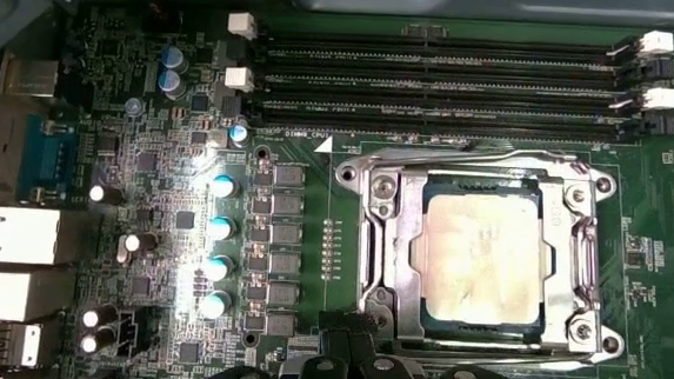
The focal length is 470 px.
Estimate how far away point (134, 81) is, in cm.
17.8
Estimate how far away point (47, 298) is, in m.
0.148
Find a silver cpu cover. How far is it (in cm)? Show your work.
Position in the image: (479, 243)
Edge pixels: (360, 258), (597, 260)
Size in pixels = √((597 − 360)² + (260 − 258)²) = 237 px
Real size ≈ 8.2 cm
Distance from the camera = focal length × real size ÷ size in pixels = 470 × 8.2 ÷ 237 = 16.3 cm
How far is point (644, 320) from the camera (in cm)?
16.3
